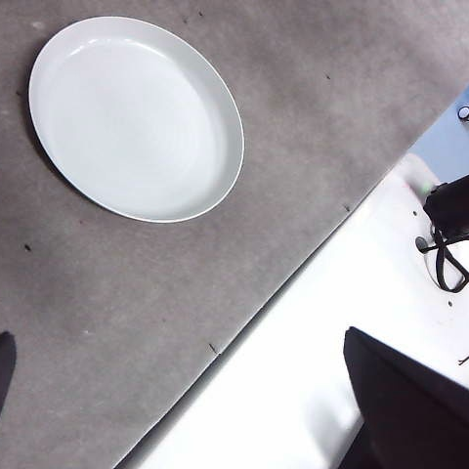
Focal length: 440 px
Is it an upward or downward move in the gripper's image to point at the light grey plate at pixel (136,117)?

Up

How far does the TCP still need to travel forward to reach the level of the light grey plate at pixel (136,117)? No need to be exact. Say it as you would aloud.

Eleven inches

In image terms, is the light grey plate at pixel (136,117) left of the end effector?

Yes

